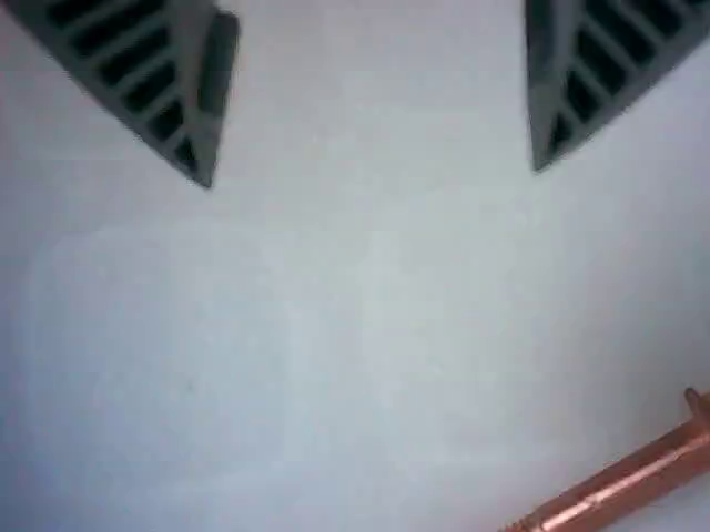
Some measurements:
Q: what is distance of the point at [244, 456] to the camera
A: Roughly 23.3 centimeters
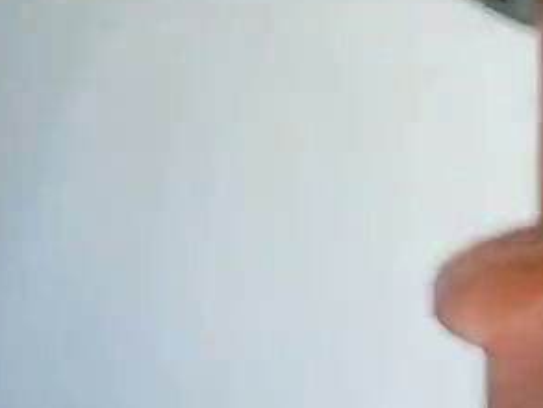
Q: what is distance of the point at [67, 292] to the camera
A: Roughly 16.3 centimeters
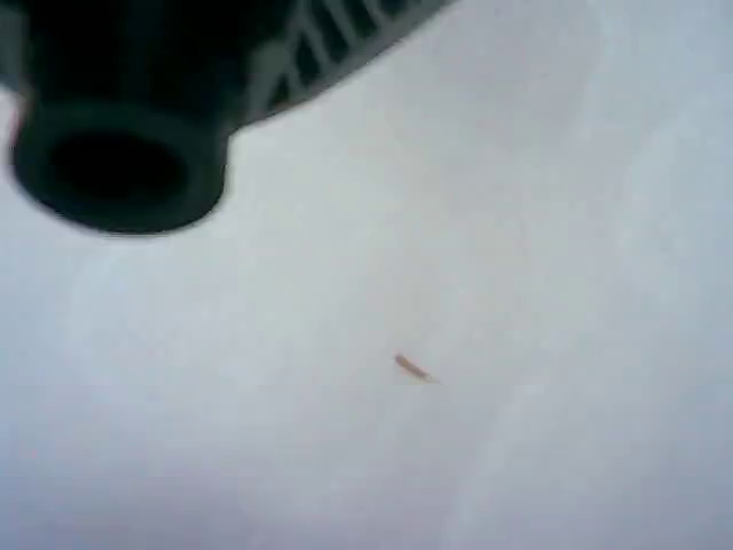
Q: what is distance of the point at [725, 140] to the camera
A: Roughly 18.7 centimeters
